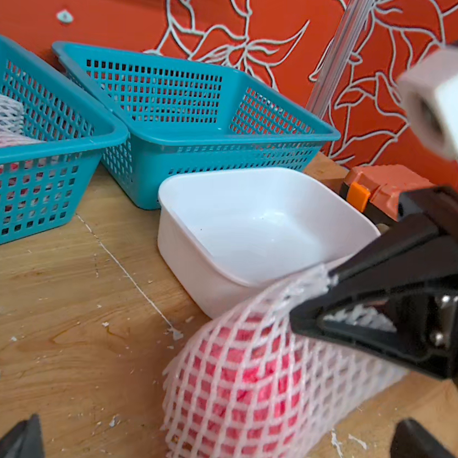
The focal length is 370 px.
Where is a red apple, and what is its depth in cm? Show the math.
Pixel: (257, 372)
Opposite edges: (178, 390), (302, 396)
Span in pixels = sqrt((302 - 178)**2 + (396 - 390)**2) = 124 px
Real span ~ 6.0 cm
Distance = focal length * real span / span in pixels = 370 * 6.0 / 124 = 17.9 cm
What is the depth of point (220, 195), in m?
0.433
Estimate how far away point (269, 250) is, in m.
0.442
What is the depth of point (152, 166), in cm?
38.2
